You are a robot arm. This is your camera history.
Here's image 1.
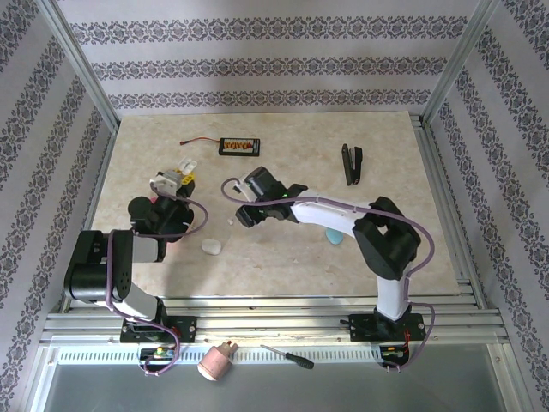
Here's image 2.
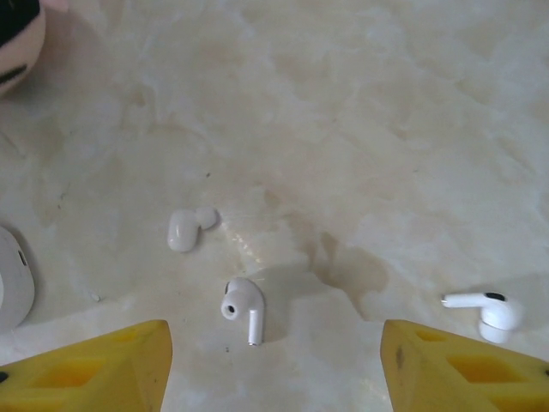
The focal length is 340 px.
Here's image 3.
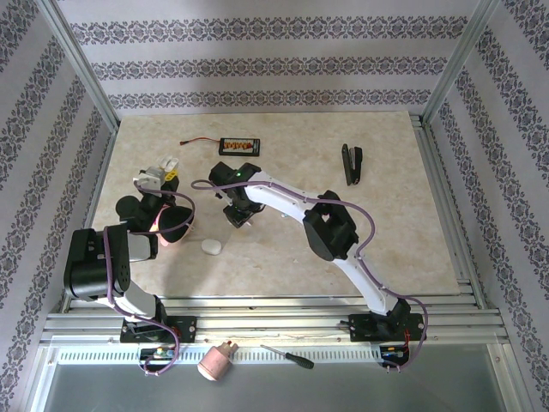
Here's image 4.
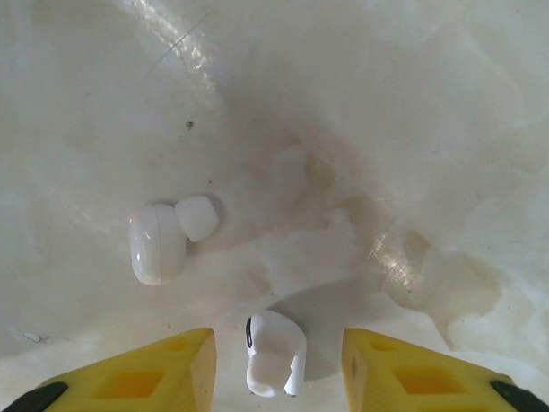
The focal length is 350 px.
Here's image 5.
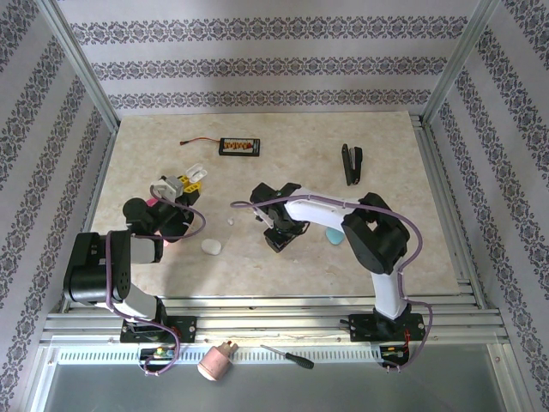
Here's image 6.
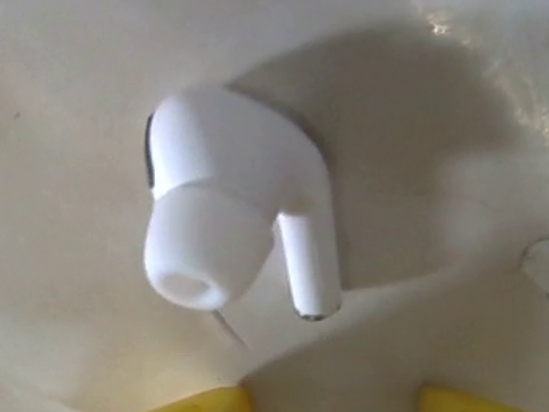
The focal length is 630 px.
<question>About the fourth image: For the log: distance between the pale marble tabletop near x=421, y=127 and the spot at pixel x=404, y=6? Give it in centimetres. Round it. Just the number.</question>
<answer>3</answer>
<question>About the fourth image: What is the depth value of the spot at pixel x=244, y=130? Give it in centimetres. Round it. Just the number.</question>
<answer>9</answer>
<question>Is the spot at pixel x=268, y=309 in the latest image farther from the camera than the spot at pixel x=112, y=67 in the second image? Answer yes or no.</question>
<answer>No.</answer>
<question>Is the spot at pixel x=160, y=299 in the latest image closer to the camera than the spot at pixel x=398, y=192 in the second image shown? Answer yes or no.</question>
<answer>Yes.</answer>
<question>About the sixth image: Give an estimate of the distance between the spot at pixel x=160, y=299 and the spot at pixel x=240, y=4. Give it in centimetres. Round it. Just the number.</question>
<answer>4</answer>
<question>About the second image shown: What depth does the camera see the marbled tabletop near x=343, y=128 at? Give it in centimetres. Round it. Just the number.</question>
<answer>18</answer>
